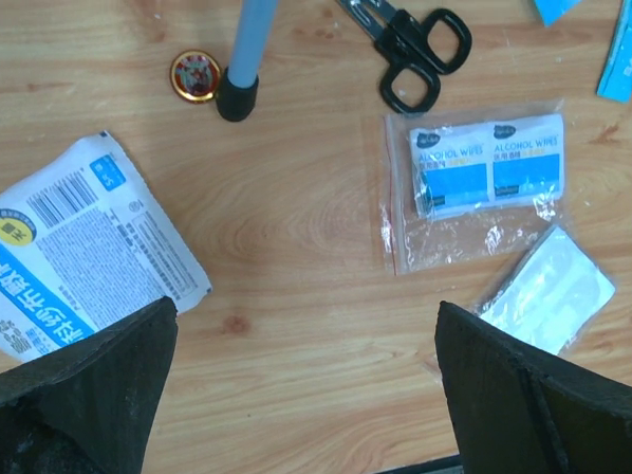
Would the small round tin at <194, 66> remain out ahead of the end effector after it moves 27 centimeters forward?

no

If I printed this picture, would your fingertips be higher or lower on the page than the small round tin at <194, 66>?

lower

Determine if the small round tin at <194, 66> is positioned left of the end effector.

yes

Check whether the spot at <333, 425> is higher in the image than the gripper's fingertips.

no

